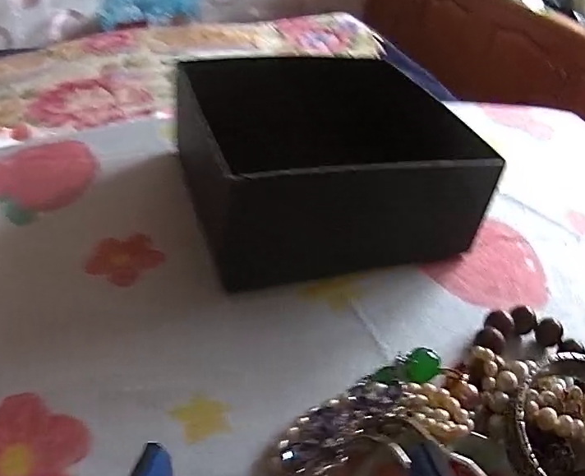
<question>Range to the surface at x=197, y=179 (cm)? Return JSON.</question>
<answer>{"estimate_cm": 23.0}</answer>
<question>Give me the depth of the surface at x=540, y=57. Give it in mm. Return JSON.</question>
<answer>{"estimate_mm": 1398}</answer>
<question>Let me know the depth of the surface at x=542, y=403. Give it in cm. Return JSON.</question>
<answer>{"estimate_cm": 15.8}</answer>
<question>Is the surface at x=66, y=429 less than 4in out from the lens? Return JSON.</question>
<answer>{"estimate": false}</answer>
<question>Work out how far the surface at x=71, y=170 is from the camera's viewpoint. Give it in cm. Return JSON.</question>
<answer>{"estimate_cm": 27.2}</answer>
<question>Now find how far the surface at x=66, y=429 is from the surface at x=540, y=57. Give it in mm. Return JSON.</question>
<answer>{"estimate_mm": 1648}</answer>
